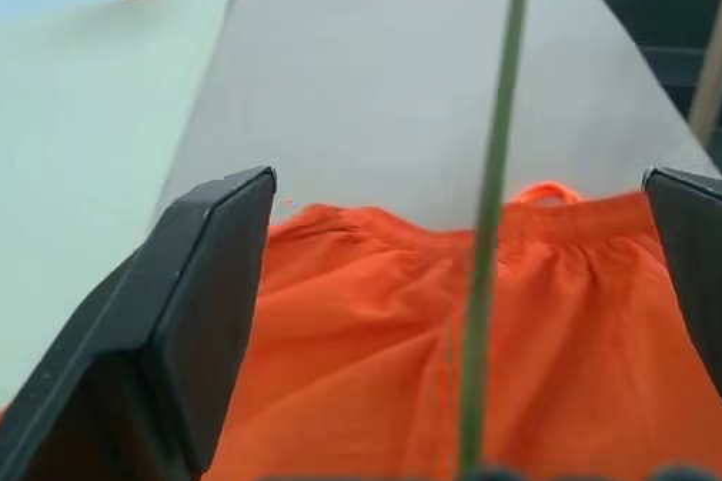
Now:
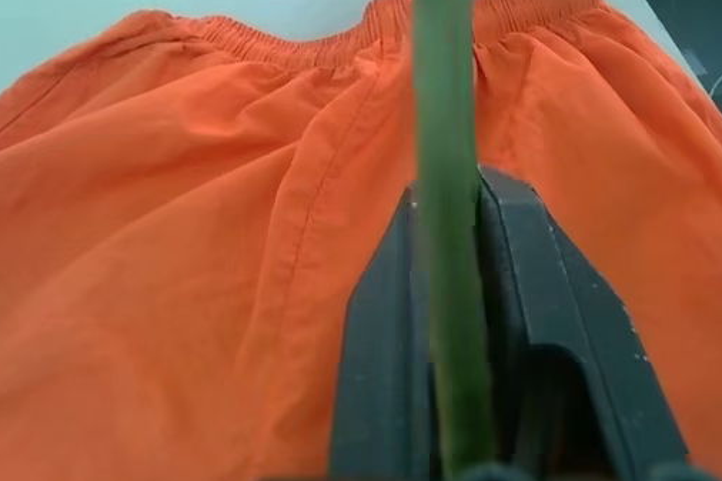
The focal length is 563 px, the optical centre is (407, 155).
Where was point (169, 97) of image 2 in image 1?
[339, 281]
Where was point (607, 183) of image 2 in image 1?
[707, 386]
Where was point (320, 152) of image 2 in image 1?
[459, 339]
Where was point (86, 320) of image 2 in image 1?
[268, 465]
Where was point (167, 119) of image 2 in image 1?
[337, 299]
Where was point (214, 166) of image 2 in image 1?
[371, 341]
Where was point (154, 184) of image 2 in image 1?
[323, 353]
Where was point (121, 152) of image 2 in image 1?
[301, 323]
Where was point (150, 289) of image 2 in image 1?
[319, 444]
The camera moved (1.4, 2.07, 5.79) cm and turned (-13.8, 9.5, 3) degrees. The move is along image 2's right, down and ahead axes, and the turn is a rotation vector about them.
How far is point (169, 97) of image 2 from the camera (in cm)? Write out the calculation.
In image 1: (339, 281)
Lens distortion: small
With the camera's turn undone = (339, 281) rotated by (13.8, -9.5, -3) degrees = (247, 151)
Shift in x = 247 - 169 = 78 px
Pixels from centre = 247 - 407 = -160 px
Depth = (focal length * move right - pixels from centre * move ahead) / shift = (563 * 1.4 - (-160) * 5.79) / 78 = (788.2 - (-926.4)) / 78 = 1714.6 / 78 = 22.0 cm
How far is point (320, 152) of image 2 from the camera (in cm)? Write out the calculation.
In image 1: (459, 339)
Lens distortion: small
With the camera's turn undone = (459, 339) rotated by (13.8, -9.5, -3) degrees = (370, 196)
Shift in x = 370 - 320 = 50 px
Pixels from centre = 370 - 407 = -37 px
Depth = (focal length * move right - pixels from centre * move ahead) / shift = (563 * 1.4 - (-37) * 5.79) / 50 = (788.2 - (-214.23)) / 50 = 1002.43 / 50 = 20.0 cm
